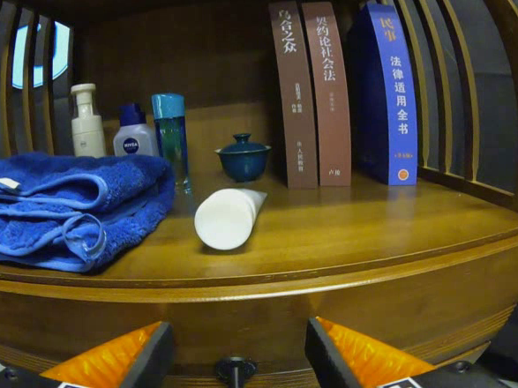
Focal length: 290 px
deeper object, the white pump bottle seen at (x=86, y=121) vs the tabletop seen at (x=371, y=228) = white pump bottle
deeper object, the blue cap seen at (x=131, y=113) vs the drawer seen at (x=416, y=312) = blue cap
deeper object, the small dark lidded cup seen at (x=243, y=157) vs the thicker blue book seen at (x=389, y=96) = small dark lidded cup
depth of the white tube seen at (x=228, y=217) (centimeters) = 17
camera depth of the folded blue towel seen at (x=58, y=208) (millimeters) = 165
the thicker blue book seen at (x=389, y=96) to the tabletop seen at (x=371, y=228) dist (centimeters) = 20
